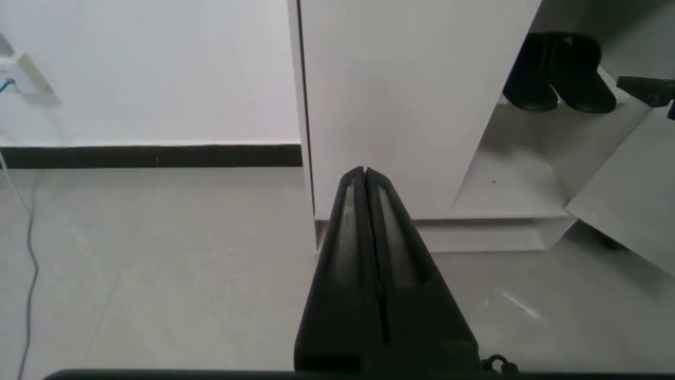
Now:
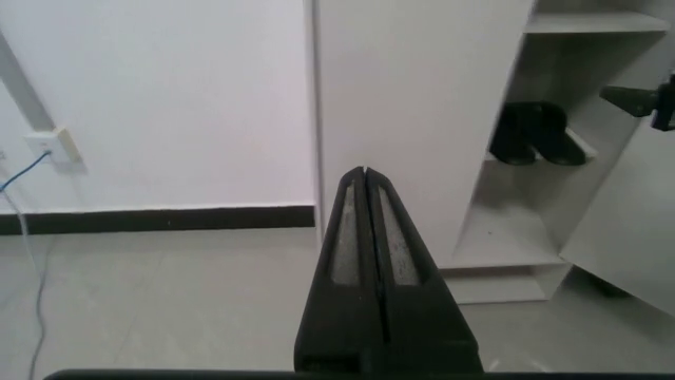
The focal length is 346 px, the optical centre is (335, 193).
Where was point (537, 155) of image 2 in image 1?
[558, 99]
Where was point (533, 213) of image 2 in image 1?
[544, 161]
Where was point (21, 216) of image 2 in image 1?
[1, 150]
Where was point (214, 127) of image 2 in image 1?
[193, 55]
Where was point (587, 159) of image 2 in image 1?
[617, 105]
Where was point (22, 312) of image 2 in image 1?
[14, 248]
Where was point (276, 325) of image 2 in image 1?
[266, 268]
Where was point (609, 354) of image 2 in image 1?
[601, 306]
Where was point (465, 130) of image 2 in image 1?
[476, 69]
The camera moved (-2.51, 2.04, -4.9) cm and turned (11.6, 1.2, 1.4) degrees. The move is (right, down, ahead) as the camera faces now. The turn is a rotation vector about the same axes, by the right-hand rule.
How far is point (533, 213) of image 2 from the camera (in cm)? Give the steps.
In image 1: (544, 161)
Lens distortion: small
Without the rotation = (544, 161) rotated by (-11.6, -1.2, -1.4) degrees = (534, 226)
Disparity in y = 226 − 213 = 13 px
Pixels from centre = 226 − 193 = 33 px
Depth = (focal length × move down − pixels from centre × move ahead) ÷ disparity = (346 × 2.04 − 33 × (-4.9)) ÷ 13 = (705.84 − (-161.7)) ÷ 13 = 867.54 ÷ 13 = 66.7 cm
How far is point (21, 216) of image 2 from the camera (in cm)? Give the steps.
In image 1: (1, 150)
Lens distortion: small
Without the rotation = (1, 150) rotated by (-11.6, -1.2, -1.4) degrees = (-13, 229)
Disparity in x = -13 − 21 = -34 px
Pixels from centre = -13 − 335 = -348 px
Depth = (focal length × move right − pixels from centre × move ahead) ÷ disparity = (346 × (-2.51) − (-348) × (-4.9)) ÷ (-34) = (-868.46 − 1705.2) ÷ (-34) = -2573.66 ÷ (-34) = 75.7 cm
